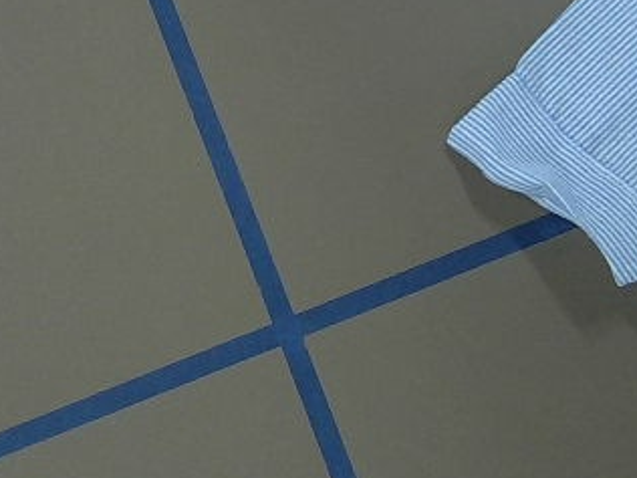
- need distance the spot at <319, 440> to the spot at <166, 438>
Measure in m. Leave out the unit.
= 0.064
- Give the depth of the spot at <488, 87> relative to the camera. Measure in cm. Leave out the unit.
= 40.8
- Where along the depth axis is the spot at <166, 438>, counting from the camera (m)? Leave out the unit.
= 0.402
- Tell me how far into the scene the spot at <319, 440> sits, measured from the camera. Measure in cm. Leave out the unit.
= 40.0
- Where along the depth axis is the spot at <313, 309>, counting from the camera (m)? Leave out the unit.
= 0.403
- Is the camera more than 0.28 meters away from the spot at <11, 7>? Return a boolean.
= true
